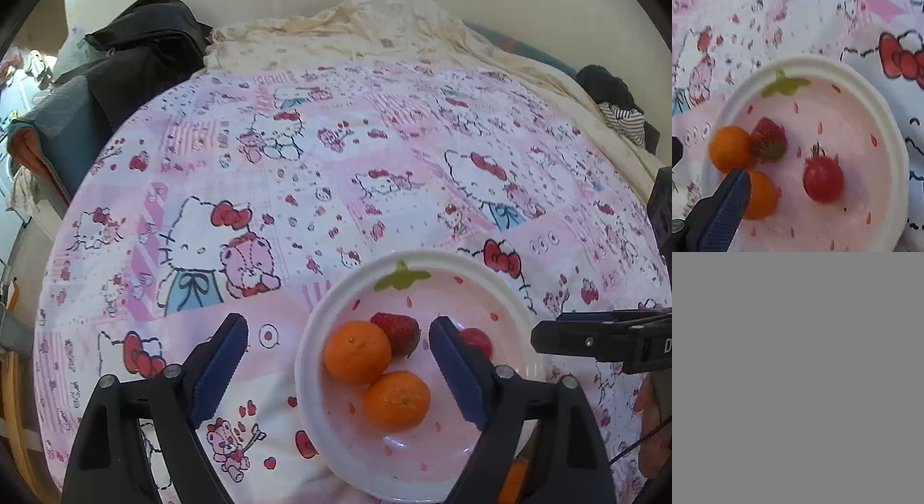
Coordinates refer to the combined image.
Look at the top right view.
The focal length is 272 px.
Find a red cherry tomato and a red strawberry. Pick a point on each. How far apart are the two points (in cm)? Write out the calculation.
Red cherry tomato: pixel (823, 179), depth ≈ 17.7 cm
Red strawberry: pixel (769, 139), depth ≈ 21.0 cm
Offset in the image plane ≈ 4.9 cm
Depth offset = 21.0 − 17.7 = 3.3 cm
Total distance = √(offset in the image plane² + depth offset²) = √(4.9² + 3.3²) = 5.9 cm
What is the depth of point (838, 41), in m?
0.205
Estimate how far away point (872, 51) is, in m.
0.187
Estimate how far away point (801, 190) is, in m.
0.210
